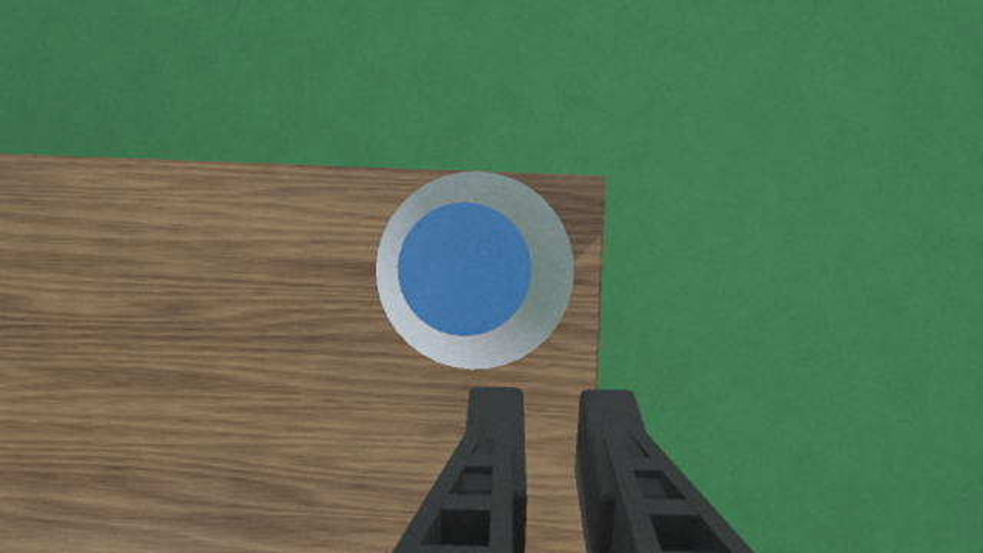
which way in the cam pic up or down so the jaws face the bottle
up
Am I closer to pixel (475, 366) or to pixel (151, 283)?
pixel (475, 366)
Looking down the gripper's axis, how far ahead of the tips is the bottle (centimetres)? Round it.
4 centimeters
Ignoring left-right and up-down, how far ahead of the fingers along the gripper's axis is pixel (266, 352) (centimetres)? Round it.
21 centimeters
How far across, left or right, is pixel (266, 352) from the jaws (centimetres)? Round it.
14 centimeters to the left
